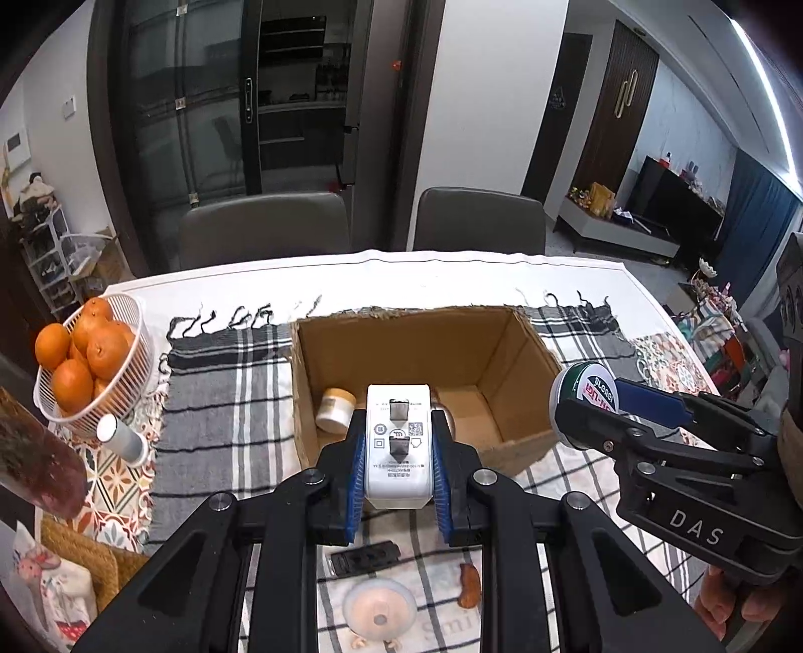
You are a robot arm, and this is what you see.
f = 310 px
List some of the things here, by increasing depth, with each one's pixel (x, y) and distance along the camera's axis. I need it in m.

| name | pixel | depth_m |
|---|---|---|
| black plastic remote | [367, 559] | 0.232 |
| brown curved object | [470, 597] | 0.233 |
| plaid tablecloth | [228, 423] | 0.344 |
| cardboard box | [495, 375] | 0.376 |
| gray chair | [282, 225] | 0.561 |
| gray chair | [448, 219] | 0.673 |

